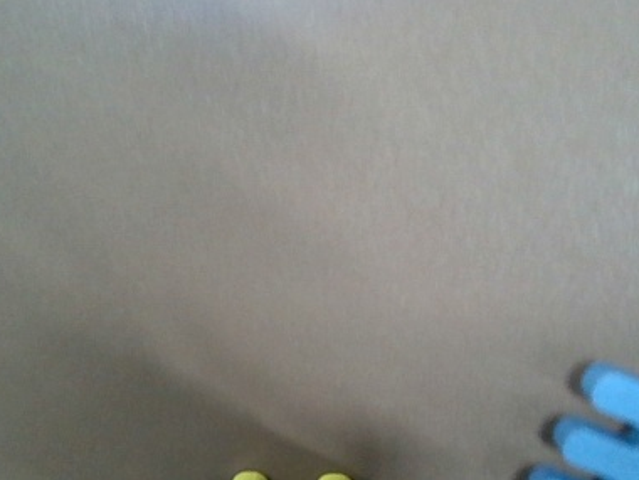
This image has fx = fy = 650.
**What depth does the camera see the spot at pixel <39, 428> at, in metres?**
Approx. 0.151 m

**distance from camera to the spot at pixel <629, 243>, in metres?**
Approx. 0.139 m

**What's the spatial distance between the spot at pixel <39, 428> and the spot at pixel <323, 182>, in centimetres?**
Approx. 8.8 cm

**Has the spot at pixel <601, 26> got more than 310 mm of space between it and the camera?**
No

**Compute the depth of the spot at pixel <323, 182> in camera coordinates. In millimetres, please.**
Approx. 140 mm

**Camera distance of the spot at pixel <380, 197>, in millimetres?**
Approx. 140 mm

